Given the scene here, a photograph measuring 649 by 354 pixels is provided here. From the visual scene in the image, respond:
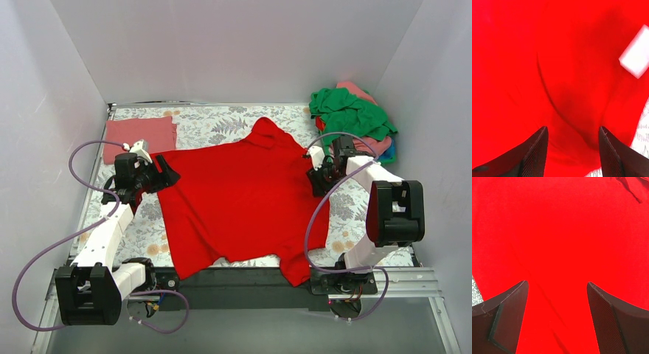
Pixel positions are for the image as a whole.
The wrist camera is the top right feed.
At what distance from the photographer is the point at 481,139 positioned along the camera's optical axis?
181mm

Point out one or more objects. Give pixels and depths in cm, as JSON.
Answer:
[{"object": "curved red hem", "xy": [574, 132], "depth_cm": 16.7}, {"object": "white label", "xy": [639, 51], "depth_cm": 13.3}]

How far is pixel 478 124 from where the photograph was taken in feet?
0.577

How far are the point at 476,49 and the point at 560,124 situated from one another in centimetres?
8.3

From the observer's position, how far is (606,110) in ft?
0.511

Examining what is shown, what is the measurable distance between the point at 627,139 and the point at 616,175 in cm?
8.7

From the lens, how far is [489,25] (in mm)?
146

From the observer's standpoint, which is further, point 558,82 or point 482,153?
point 482,153

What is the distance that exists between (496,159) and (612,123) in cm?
9.9

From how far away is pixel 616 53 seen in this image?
5.53 inches

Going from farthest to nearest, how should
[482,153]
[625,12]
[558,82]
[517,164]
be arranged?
[482,153]
[558,82]
[625,12]
[517,164]

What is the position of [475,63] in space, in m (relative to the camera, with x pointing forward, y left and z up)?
(0.157, 0.062, 0.018)

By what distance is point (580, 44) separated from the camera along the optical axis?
14.2 centimetres

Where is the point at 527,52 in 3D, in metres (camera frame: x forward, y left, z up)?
(0.149, 0.023, 0.025)

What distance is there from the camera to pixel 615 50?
14.0 cm

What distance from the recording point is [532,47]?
0.147 metres

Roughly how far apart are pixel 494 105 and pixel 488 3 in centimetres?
7.5

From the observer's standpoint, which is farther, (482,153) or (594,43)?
(482,153)
